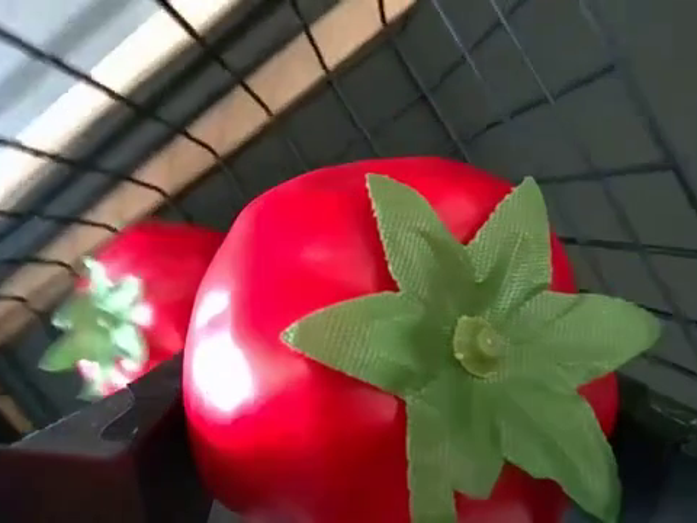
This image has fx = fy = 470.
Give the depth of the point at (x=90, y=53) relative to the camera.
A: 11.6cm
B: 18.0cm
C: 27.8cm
B
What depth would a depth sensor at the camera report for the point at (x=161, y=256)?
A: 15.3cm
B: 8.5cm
A
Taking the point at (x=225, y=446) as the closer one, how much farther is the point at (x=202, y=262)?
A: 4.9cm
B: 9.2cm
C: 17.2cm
B
